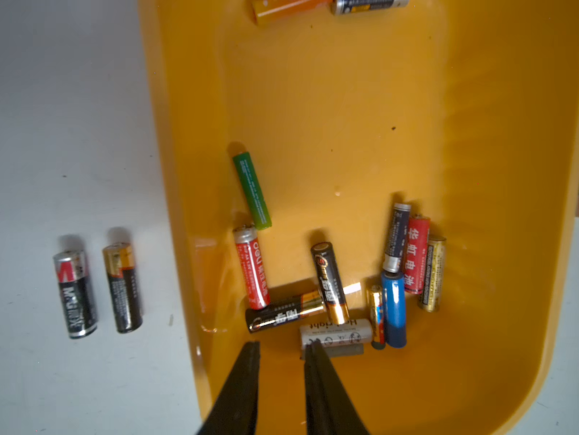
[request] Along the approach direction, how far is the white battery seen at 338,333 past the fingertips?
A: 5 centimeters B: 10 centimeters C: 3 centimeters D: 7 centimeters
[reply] A
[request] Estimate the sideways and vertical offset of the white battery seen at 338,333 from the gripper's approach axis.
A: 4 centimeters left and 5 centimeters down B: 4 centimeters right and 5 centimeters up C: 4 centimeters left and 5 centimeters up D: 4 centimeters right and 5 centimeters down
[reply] D
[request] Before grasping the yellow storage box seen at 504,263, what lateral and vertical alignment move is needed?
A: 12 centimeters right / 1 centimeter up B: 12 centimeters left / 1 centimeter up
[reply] A
